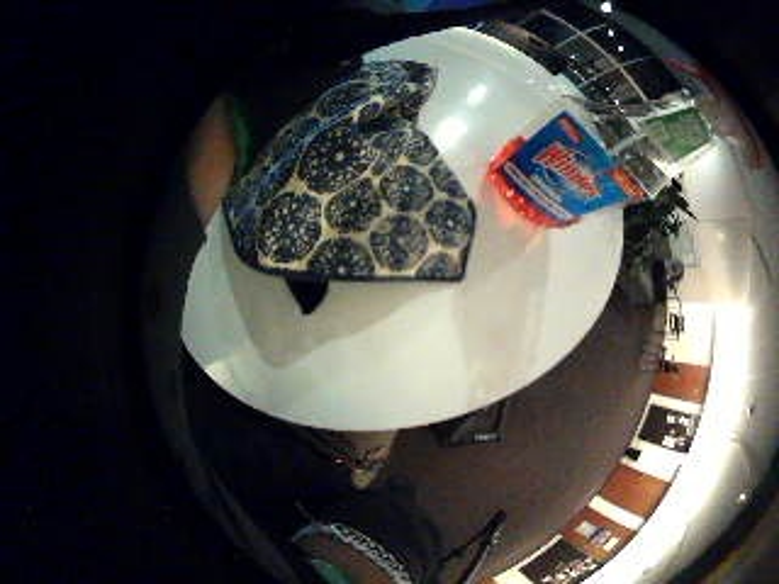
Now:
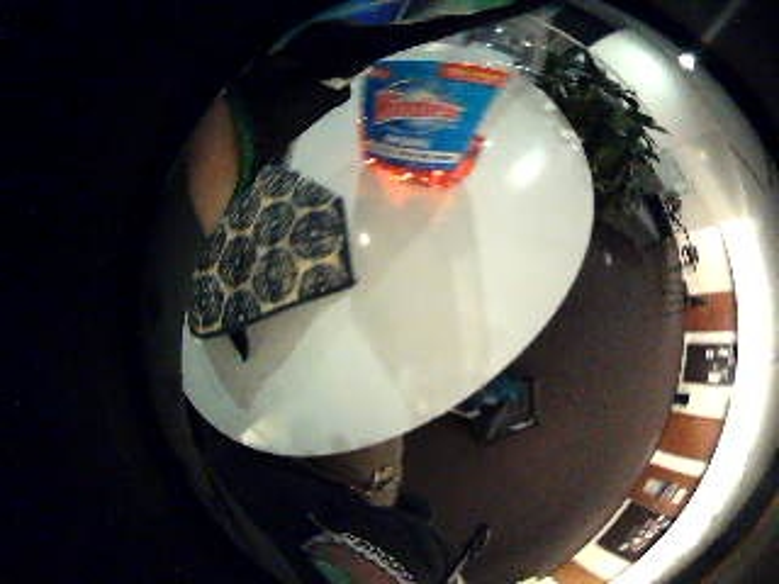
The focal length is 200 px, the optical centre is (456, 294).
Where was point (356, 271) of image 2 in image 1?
[466, 270]
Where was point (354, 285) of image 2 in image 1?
[459, 282]
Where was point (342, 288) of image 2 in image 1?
[450, 280]
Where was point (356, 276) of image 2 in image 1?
[465, 275]
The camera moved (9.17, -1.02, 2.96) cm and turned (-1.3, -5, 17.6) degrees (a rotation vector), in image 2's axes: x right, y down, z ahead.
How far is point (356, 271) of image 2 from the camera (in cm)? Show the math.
In image 1: (466, 270)
Lens distortion: too large to triangulate
Estimated depth ≈ 14.0 cm
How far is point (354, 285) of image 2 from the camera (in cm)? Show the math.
In image 1: (459, 282)
Lens distortion: too large to triangulate
Estimated depth ≈ 13.9 cm
